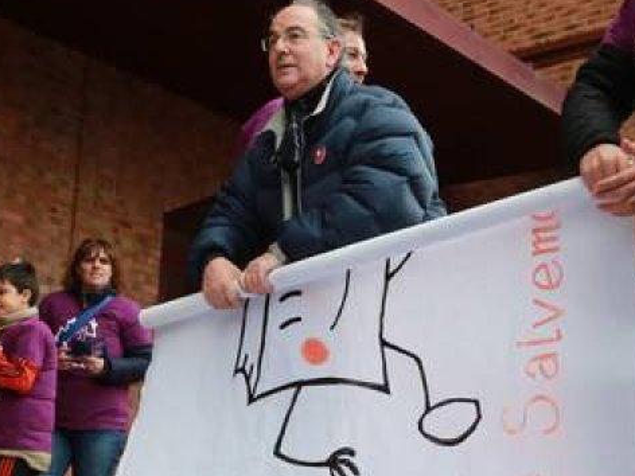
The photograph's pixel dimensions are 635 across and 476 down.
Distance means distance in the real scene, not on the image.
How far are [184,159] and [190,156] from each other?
72 mm

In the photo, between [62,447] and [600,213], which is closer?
[600,213]

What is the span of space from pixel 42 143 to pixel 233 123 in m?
2.40

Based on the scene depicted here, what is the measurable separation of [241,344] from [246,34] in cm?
647

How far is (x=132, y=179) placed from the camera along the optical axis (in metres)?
10.9

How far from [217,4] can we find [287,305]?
6.07m

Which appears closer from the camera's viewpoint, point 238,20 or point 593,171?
point 593,171

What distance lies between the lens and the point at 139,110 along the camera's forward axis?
11.1 meters

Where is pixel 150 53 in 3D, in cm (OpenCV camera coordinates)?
(-136, -151, 1052)

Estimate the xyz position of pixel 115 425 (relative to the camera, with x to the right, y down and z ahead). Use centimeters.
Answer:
(-110, 102, 704)

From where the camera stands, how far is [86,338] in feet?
23.1

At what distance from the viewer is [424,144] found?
13.3ft

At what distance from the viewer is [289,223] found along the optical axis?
3.81 m

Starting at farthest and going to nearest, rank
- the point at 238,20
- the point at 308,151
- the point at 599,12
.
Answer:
the point at 599,12 > the point at 238,20 > the point at 308,151

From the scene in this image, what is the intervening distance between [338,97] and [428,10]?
240 inches

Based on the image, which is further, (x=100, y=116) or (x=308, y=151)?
(x=100, y=116)

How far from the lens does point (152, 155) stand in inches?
439

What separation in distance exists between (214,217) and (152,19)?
5.96 meters

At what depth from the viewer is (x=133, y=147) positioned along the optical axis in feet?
36.0

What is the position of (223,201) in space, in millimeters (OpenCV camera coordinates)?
(-300, -119, 4176)

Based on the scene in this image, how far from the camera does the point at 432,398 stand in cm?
323

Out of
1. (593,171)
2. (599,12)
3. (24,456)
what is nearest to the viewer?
(593,171)

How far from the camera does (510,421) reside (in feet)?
10.0
